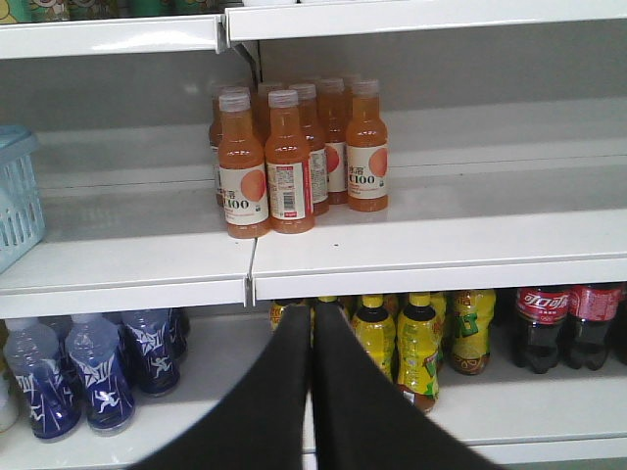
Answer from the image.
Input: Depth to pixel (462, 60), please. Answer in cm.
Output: 83.5
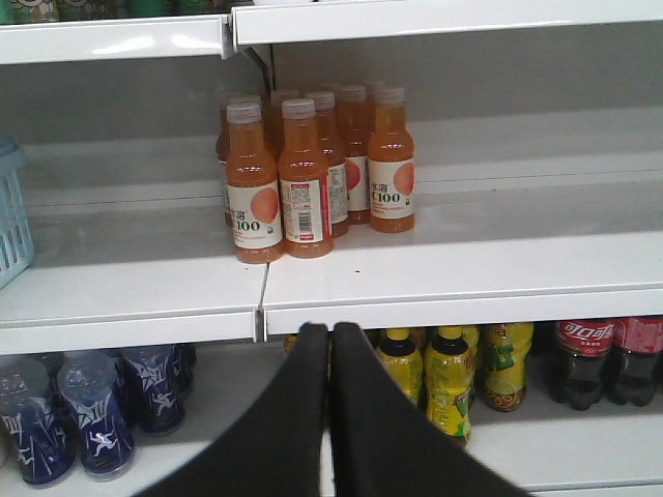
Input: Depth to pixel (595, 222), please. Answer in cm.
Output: 72.2
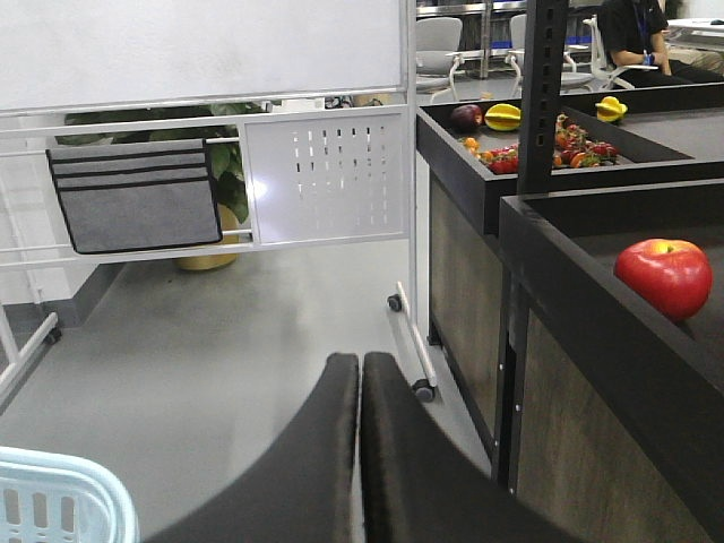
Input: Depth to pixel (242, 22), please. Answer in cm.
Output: 136.8
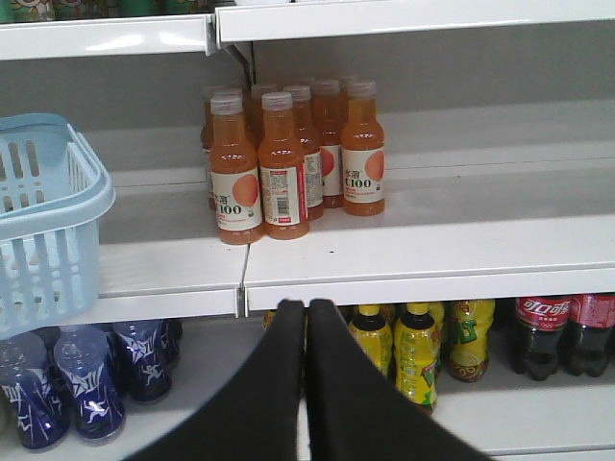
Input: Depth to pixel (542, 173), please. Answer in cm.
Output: 85.3
